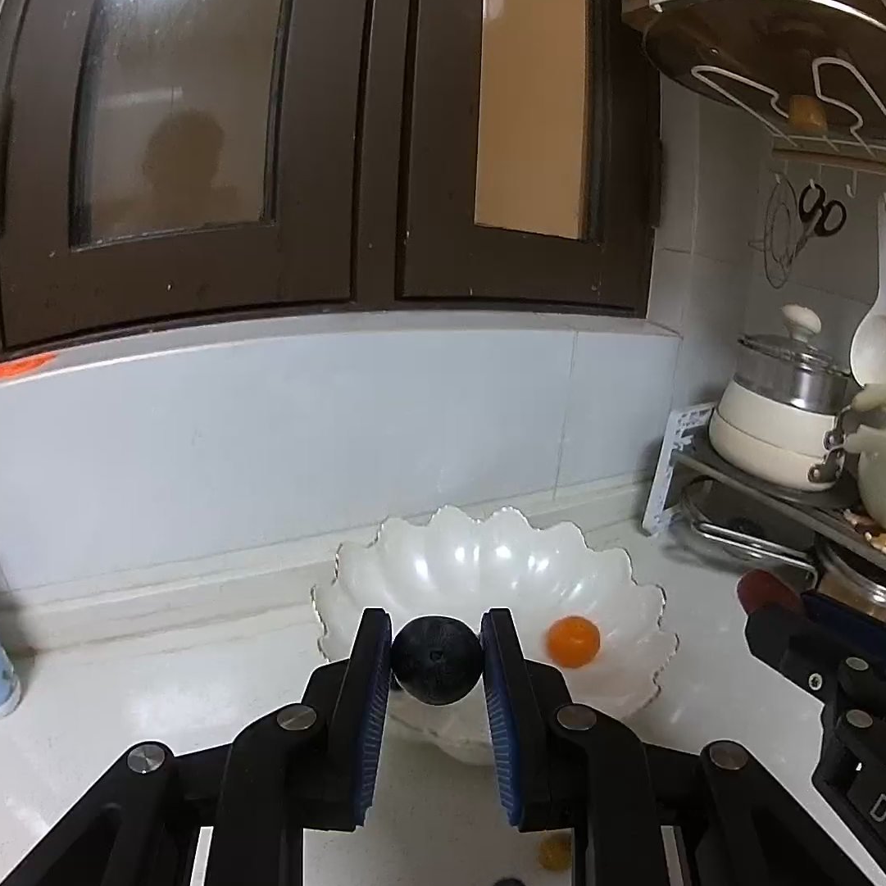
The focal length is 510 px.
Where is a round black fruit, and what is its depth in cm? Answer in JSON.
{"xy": [436, 663], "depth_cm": 11.1}
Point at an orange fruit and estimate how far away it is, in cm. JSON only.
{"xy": [572, 642], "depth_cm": 38.7}
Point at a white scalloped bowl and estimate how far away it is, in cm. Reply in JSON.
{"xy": [490, 548], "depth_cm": 49.5}
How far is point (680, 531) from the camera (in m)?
0.628
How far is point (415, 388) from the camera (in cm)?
44.2
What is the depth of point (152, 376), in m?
0.335
